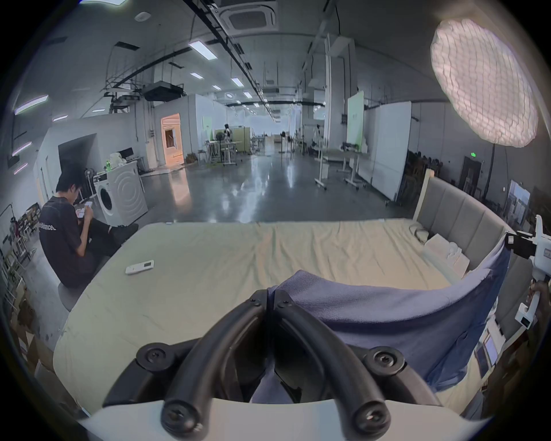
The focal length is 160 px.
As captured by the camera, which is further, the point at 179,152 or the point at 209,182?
the point at 179,152

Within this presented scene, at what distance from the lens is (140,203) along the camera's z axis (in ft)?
6.390

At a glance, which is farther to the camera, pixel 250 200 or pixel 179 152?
pixel 179 152

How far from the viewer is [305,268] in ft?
2.031

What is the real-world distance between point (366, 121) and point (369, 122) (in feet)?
0.503

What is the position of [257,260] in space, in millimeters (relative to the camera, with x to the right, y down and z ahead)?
(-75, 163, 657)

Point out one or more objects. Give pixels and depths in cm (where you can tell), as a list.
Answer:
- person (64, 235)
- white remote (140, 267): 55.7 cm
- blue cloth (372, 316)

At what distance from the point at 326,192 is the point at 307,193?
375mm

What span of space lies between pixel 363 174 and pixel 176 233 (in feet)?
13.753

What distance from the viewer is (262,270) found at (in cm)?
61.0

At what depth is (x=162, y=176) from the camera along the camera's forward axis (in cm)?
447.8

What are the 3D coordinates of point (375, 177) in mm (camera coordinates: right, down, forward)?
(2175, -943, 3034)

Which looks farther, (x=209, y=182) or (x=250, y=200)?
(x=209, y=182)

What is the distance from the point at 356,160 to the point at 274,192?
2.097 metres

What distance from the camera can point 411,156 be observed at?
9.714ft

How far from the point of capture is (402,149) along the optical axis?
2.012 metres

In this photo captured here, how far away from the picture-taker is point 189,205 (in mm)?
2433

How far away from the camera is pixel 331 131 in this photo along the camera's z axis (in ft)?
16.287
